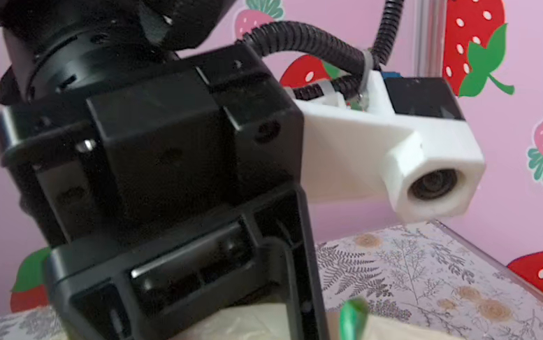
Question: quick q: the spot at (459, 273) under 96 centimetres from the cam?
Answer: Yes

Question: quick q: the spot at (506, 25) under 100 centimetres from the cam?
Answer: Yes

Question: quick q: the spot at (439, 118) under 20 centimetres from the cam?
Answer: Yes

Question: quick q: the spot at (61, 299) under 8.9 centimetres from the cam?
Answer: No

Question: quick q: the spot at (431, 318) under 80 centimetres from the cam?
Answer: Yes

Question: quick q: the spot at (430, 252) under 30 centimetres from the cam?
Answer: No

